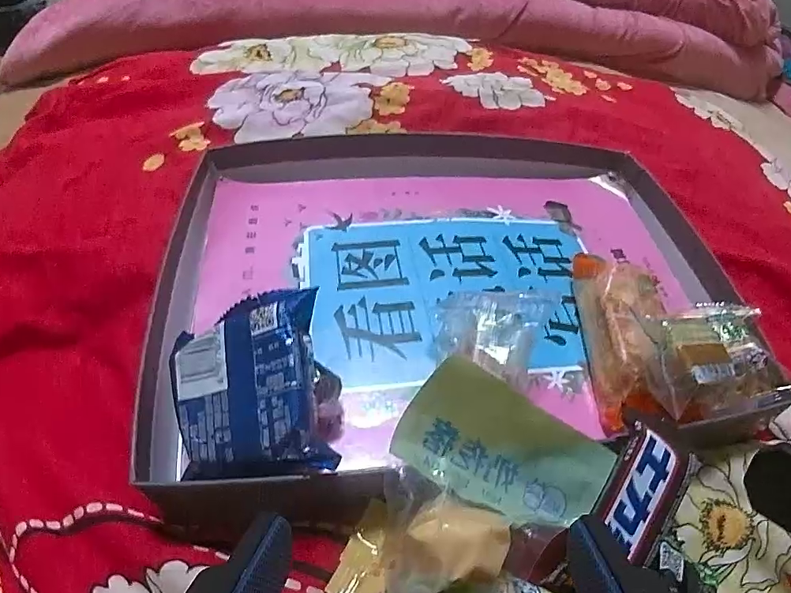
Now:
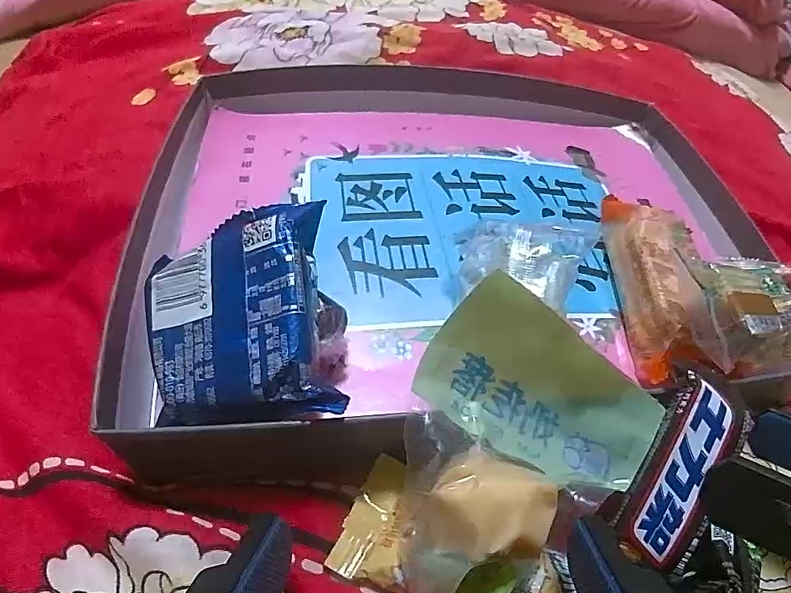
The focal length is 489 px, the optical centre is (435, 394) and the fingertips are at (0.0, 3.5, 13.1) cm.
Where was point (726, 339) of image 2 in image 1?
[675, 390]
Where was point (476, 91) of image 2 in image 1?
[461, 152]
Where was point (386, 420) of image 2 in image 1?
[370, 475]
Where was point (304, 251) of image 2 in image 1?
[301, 333]
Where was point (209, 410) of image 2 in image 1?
[228, 466]
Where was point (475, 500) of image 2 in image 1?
[440, 538]
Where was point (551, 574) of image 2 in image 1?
out of view
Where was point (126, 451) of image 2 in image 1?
[158, 498]
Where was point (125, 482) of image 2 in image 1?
[157, 524]
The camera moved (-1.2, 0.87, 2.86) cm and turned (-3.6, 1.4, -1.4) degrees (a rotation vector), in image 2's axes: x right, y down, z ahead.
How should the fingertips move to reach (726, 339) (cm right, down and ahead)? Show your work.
In image 1: (675, 390)
Lens distortion: too large to triangulate
Depth by eye ≈ 15.2 cm
Right of the camera ≈ 10.5 cm
Down from the camera ≈ -2.0 cm
Offset = (right, down, depth) − fingertips = (10.5, -2.0, 15.2) − (0.0, 3.5, 13.1) = (10.5, -5.5, 2.1) cm
Would closing now pinch that exact spot? no
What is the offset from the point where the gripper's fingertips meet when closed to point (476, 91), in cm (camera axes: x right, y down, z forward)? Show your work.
In image 1: (461, 152)
Lens distortion: too large to triangulate
Depth by eye ≈ 26.3 cm
Right of the camera ≈ 2.6 cm
Down from the camera ≈ -19.0 cm
Offset = (right, down, depth) − fingertips = (2.6, -19.0, 26.3) − (0.0, 3.5, 13.1) = (2.6, -22.5, 13.2) cm
Would closing now pinch that exact spot? no
